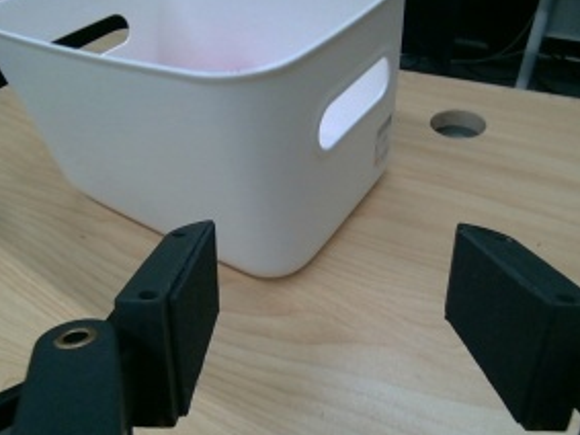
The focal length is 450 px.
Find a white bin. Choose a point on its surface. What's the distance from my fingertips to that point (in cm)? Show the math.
Where the fingertips would meet: pixel (331, 265), depth ≈ 11.2 cm
White bin: pixel (216, 122), depth ≈ 20.4 cm
Forward = object depth - fingertip depth = 20.4 - 11.2 = 9.2 cm
Right of the fingertips ≈ -4.6 cm
Down from the fingertips ≈ -6.0 cm
Straight-line distance = √(forward² + right² + down²) = √(9.2² + (-4.6)² + (-6.0)²) = 11.9 cm
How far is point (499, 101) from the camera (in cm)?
43.1
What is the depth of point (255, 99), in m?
0.19
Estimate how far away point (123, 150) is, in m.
0.27
